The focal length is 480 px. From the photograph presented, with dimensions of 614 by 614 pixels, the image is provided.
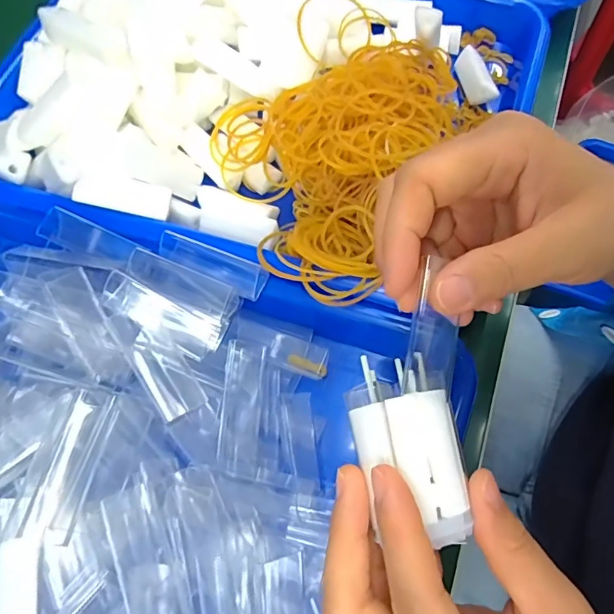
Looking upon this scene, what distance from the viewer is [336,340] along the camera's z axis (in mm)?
284

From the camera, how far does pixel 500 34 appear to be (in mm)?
340

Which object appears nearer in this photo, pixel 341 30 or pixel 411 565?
pixel 411 565

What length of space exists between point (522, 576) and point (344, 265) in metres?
0.17

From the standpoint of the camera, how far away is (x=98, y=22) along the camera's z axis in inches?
12.90

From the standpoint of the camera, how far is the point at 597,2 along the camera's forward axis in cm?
103.3

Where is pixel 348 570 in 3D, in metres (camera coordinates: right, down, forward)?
(0.015, 0.092, 0.161)

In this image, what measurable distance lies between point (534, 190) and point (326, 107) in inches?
6.10

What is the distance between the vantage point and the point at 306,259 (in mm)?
265

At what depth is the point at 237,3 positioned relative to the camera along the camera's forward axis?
34.6 cm

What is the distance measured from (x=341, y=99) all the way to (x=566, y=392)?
0.29 metres

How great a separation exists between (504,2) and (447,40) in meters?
0.05

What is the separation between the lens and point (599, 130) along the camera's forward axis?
104.1cm

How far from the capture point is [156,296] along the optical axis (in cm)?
28.1

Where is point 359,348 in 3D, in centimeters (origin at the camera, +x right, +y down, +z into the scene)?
(3.4, 2.5, 28.1)

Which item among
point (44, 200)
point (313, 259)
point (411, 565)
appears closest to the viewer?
point (411, 565)

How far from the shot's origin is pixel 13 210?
0.32 meters

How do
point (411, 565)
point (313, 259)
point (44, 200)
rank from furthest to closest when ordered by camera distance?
point (44, 200) → point (313, 259) → point (411, 565)

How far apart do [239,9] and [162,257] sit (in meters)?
0.18

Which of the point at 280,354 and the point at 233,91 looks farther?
the point at 233,91

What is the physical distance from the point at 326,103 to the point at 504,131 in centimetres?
14.5

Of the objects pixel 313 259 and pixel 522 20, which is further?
pixel 522 20

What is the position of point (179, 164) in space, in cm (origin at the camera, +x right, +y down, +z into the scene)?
(-7.0, -8.3, 31.5)
